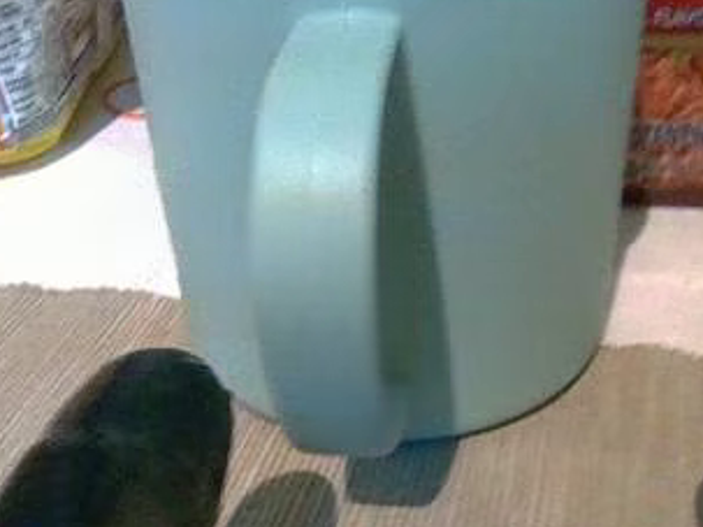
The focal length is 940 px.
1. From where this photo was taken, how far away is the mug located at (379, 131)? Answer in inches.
3.9 in.
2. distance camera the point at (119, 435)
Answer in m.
0.080 m.
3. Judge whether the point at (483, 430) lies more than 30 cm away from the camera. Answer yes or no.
No.
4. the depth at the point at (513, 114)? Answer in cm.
11.6 cm.
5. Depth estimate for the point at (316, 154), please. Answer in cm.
9.6 cm.
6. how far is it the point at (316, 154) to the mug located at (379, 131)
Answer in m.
0.008 m.
